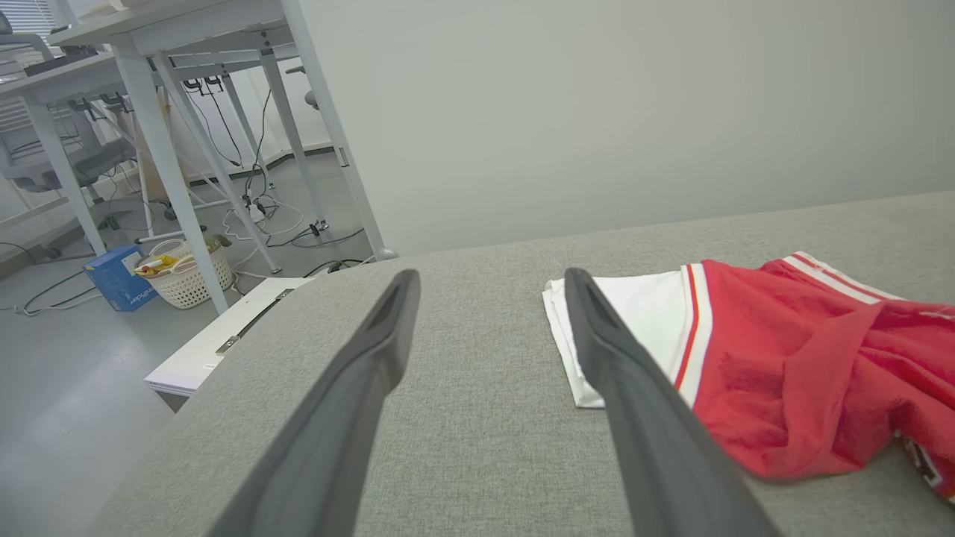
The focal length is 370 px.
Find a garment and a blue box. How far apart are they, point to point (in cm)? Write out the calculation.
Garment: pixel (803, 360), depth: about 18.6 cm
Blue box: pixel (127, 291), depth: about 117.1 cm
Difference in the image plane: about 133.2 cm
Depth difference = 117.1 - 18.6 = 98.5 cm
Straight-line distance = sqrt(difference in the image plane^2 + depth difference^2) = sqrt(133.2^2 + 98.5^2) = 165.7 cm
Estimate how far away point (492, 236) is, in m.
0.673
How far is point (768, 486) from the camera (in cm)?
16.7
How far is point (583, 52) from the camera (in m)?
0.498
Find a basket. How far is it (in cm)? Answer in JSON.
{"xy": [177, 282], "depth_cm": 107.7}
